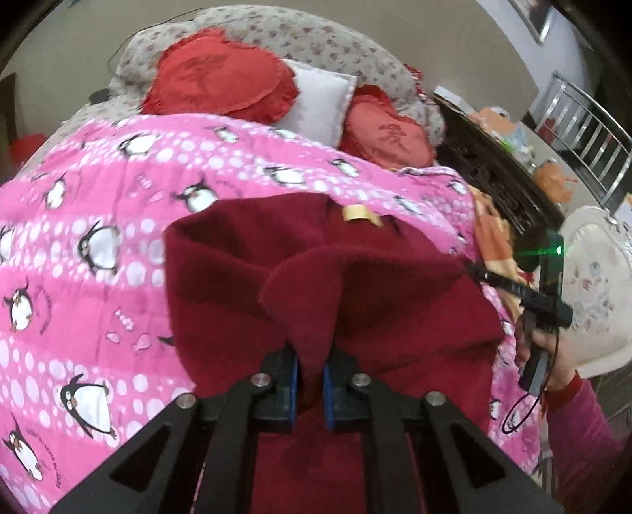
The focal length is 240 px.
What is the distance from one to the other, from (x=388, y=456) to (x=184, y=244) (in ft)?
0.49

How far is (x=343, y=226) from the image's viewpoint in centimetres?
24.2

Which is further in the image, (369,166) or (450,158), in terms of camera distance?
(450,158)

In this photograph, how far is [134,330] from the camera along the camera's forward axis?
16.1cm

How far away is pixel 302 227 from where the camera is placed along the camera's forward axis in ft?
0.71

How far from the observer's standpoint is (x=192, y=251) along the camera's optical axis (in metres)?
0.14

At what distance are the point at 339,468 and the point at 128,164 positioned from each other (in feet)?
1.09

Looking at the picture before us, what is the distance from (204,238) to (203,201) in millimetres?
69

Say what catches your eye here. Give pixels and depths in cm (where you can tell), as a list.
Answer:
- dark red fleece garment (245,277): 15.1 cm
- pink penguin quilt (99,206)
- tan neck label (358,214): 25.2 cm
- white pillow (320,103): 57.8 cm

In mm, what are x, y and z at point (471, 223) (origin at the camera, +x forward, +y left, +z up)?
(461, -387, 108)

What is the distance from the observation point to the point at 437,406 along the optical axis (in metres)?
0.06

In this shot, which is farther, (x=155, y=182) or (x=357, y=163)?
(x=357, y=163)

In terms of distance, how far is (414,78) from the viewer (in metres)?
0.73

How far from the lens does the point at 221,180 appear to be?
23.2 centimetres

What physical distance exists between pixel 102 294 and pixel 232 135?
26.0 centimetres

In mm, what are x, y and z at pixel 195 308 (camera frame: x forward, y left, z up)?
(153, 75, -27)

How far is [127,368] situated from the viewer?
143 millimetres

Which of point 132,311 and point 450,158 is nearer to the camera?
point 132,311
